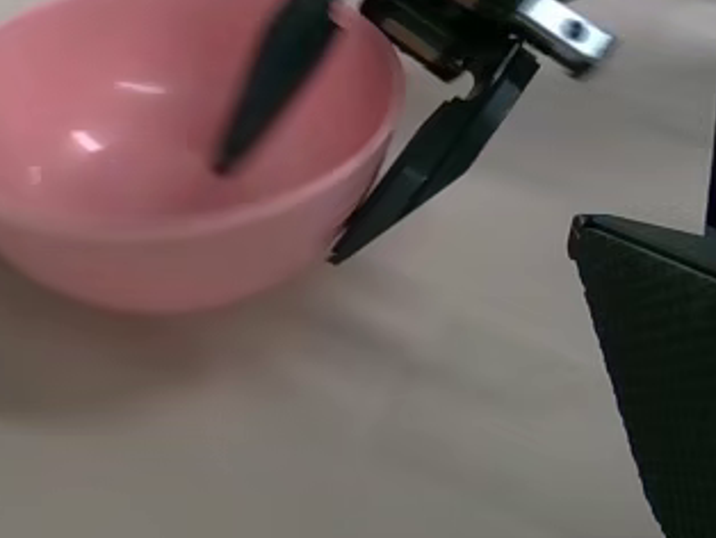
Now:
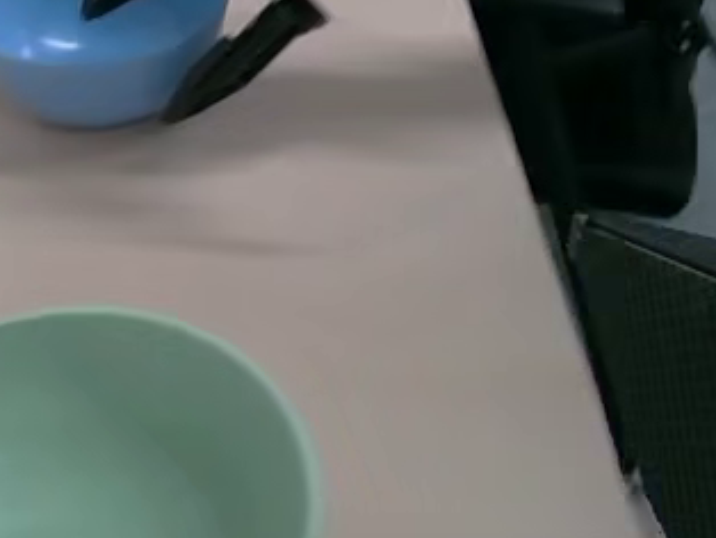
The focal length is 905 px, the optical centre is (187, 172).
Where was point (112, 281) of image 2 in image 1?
hidden
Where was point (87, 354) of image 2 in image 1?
[254, 17]
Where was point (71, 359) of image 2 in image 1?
[239, 18]
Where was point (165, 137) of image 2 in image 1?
out of view
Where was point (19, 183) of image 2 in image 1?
out of view
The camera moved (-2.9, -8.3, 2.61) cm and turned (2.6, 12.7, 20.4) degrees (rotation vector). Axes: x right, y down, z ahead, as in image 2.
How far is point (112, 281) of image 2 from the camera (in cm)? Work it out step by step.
Match in image 1: hidden, so can't triangulate
Depth by eye ≈ 34.9 cm
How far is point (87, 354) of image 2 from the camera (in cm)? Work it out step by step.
Match in image 1: (254, 17)
Lens distortion: small
With the camera's turn undone = (254, 17) rotated by (-2.6, -12.7, -20.4) degrees = (5, 78)
Parallax in y = 78 - 354 = -276 px
Pixels from centre = 78 - 172 = -94 px
Depth = (focal length * move down - pixels from centre * move ahead) / parallax = (905 * (-8.3) - (-94) * 2.61) / (-276) = (-7511.5 - (-245.34)) / (-276) = -7266.16 / (-276) = 26.3 cm
